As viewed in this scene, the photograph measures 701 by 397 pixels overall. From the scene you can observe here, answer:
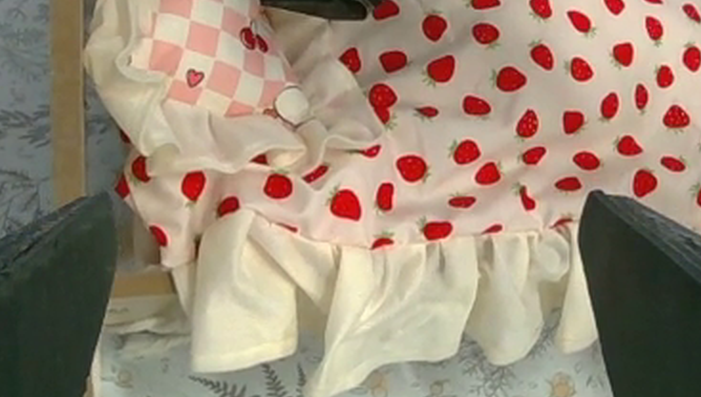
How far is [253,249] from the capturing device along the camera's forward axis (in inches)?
16.04

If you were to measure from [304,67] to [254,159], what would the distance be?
7.4cm

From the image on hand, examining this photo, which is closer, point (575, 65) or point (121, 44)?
point (121, 44)

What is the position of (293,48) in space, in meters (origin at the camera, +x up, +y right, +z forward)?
(0.087, -0.033, 0.469)

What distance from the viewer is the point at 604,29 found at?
520 millimetres

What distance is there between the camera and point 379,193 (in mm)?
435

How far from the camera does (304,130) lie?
421 mm

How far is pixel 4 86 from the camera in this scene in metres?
0.598

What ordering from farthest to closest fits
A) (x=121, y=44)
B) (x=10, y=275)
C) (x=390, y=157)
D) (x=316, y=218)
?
(x=390, y=157)
(x=316, y=218)
(x=121, y=44)
(x=10, y=275)

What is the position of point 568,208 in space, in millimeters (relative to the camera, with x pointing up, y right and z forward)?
(-5, 127, 479)

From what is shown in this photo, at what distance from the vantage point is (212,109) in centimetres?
40.8

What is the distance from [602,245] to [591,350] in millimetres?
484

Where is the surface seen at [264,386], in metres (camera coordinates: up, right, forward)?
(-0.116, -0.053, 0.529)

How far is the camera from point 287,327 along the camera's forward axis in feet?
1.390

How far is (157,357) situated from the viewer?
52.3 centimetres

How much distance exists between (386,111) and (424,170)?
3.9cm

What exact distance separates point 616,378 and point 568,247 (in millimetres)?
351

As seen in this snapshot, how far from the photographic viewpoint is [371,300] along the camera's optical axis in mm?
423

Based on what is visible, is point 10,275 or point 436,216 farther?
point 436,216

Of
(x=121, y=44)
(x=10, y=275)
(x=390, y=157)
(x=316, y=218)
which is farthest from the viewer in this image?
(x=390, y=157)

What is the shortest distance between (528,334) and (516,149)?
108mm

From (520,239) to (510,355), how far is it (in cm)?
6.9
